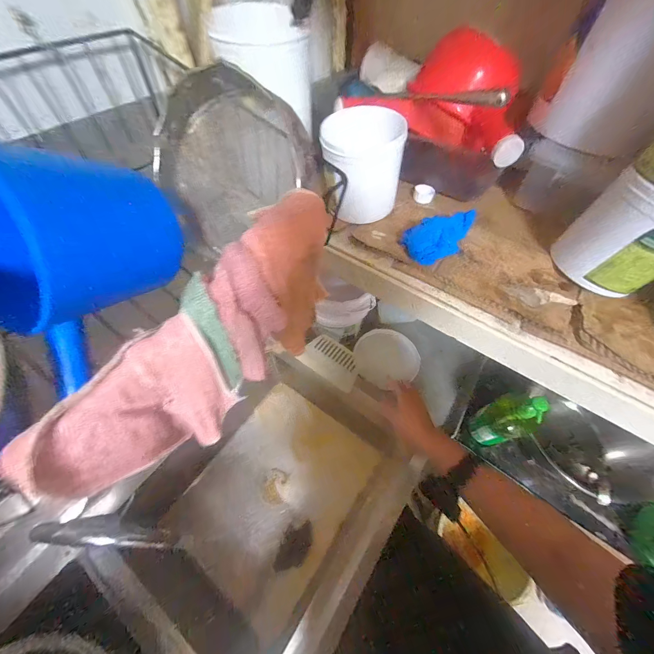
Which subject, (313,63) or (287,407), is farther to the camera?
(287,407)

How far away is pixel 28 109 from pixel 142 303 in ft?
0.79

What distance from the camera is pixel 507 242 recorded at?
0.43 meters

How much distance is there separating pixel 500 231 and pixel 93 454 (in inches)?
21.56

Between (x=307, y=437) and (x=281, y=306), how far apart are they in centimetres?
68.9

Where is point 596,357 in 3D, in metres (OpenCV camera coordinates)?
(0.324, 0.037, 0.332)

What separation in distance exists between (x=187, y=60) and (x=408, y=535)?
33.59 inches

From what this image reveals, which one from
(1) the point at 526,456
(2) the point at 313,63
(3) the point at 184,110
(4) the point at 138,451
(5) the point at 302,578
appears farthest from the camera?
(1) the point at 526,456

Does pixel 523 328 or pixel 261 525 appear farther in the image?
pixel 261 525

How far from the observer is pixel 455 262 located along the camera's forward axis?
40.7 cm

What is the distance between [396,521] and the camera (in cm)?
55.7

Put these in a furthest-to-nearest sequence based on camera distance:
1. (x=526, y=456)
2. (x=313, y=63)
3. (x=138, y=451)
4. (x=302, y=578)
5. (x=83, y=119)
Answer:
1. (x=526, y=456)
2. (x=302, y=578)
3. (x=313, y=63)
4. (x=83, y=119)
5. (x=138, y=451)

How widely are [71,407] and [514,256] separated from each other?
515 mm

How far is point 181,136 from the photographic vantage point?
0.31 metres

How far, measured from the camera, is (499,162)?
1.213ft

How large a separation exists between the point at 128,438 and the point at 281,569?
0.72 m

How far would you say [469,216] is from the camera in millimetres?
424

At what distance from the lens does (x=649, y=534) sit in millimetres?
608

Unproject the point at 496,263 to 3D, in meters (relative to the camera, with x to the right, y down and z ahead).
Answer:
(0.251, -0.094, 0.409)

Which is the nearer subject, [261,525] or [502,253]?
[502,253]

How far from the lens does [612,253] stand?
0.35m

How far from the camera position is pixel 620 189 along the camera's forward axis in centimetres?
32.0

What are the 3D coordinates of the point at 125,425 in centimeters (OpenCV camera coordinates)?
(-13.4, 6.5, 18.3)
